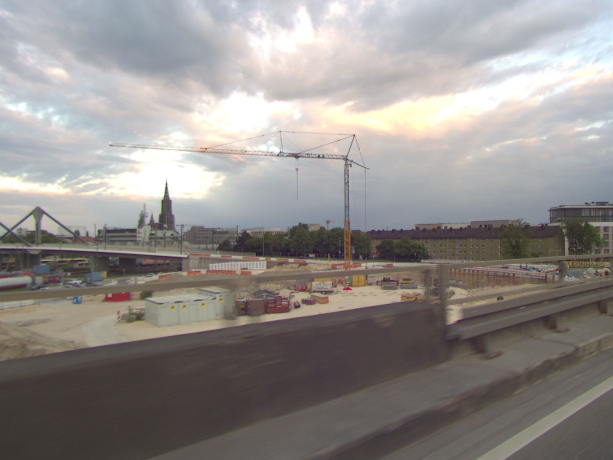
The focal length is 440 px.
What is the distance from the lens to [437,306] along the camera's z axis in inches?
2132

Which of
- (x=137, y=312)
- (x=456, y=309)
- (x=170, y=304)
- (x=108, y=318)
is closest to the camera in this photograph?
(x=170, y=304)

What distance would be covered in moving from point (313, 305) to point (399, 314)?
51.8ft

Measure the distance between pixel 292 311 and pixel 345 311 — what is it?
9.88 meters

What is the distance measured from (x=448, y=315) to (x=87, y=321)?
158 ft

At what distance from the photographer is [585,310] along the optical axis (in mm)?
6704

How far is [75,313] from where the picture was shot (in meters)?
74.2

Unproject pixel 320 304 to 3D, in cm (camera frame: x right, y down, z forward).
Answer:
(221, 1058, 6384)

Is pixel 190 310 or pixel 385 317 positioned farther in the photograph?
pixel 190 310

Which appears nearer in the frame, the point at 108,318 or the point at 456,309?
the point at 456,309

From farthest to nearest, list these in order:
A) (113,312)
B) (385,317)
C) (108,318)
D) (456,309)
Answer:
(113,312) > (108,318) > (456,309) > (385,317)

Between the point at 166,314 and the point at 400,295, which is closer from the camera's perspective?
the point at 166,314

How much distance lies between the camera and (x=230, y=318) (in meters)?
57.5

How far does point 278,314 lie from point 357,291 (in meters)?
20.0

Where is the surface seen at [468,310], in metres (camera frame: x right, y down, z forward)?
(22.25, 10.62, 58.72)

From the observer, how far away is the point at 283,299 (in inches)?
2566

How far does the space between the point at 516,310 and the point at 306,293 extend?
3254 cm

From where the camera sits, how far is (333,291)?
72.8 metres

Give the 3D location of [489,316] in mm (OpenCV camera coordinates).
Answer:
(22756, 10443, 53022)

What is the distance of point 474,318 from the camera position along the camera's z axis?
5193cm

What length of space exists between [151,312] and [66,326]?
1245cm

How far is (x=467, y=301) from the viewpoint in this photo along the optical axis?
65.6 m

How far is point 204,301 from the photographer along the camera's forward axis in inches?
2241
